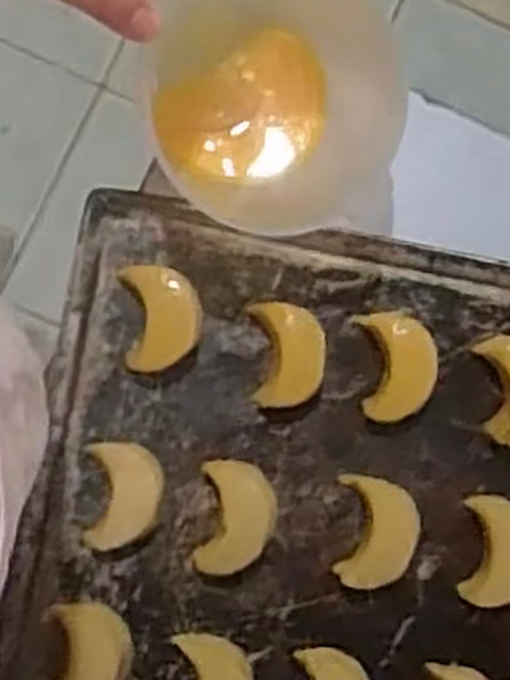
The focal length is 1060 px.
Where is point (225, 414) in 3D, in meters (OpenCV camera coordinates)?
(-0.017, 0.044, 0.620)

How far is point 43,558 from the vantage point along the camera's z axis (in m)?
0.603

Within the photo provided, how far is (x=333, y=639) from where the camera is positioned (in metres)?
0.605

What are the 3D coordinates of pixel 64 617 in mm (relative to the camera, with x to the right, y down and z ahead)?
(-104, 153, 587)

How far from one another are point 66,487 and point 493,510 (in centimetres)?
24.4

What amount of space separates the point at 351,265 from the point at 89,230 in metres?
0.152

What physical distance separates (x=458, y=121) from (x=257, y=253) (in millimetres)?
150

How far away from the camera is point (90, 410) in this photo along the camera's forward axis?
1.994ft

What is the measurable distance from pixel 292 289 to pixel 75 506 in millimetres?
174

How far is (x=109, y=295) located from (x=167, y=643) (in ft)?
0.657

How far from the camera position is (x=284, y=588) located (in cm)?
60.8

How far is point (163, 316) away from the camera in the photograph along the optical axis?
1.956 feet

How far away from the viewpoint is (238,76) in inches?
23.84

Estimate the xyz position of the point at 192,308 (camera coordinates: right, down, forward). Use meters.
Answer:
(-0.035, -0.017, 0.595)

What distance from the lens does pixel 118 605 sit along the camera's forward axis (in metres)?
0.603

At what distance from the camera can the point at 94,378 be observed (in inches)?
23.96

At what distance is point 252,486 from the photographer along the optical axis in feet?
1.919

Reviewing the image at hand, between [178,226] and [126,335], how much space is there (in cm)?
7.0
